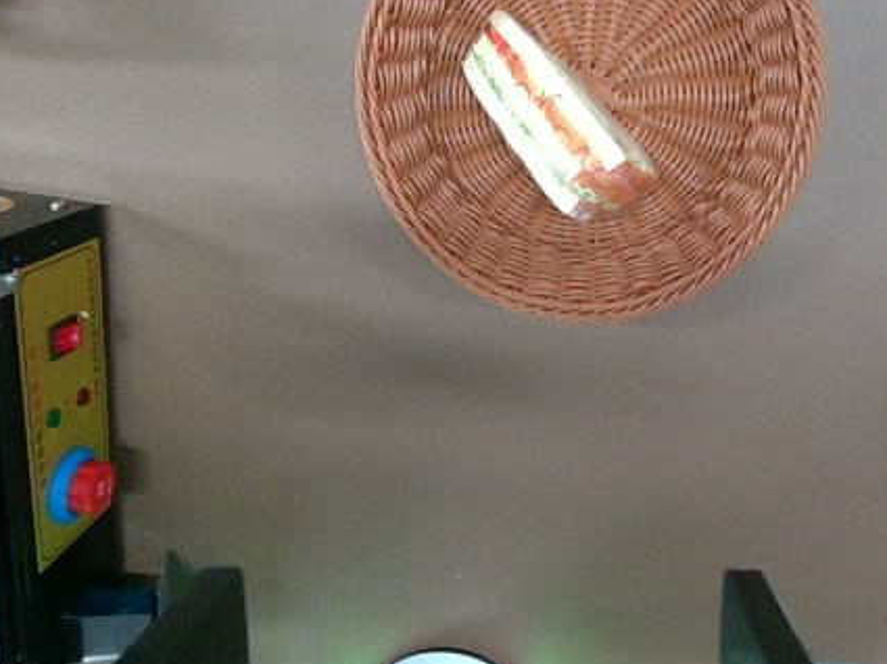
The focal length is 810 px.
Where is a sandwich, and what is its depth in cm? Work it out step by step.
Position in the image: (556, 117)
Edges: (514, 153), (584, 88)
Size in pixels = √((584 - 514)² + (153 - 88)²) = 96 px
Physical size ≈ 5.6 cm
Depth = focal length · physical size / size in pixels = 810 · 5.6 / 96 = 47.2 cm
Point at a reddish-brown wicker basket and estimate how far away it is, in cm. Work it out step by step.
Position in the image: (420, 209)
Edges: (355, 80), (823, 80)
Size in pixels = 823 - 355 = 468 px
Physical size ≈ 29.0 cm
Depth = focal length · physical size / size in pixels = 810 · 29.0 / 468 = 50.2 cm
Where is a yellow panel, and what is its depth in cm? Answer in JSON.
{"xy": [57, 406], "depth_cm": 57.0}
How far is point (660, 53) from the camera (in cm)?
53.1
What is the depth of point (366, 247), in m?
0.60
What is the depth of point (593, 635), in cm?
70.9
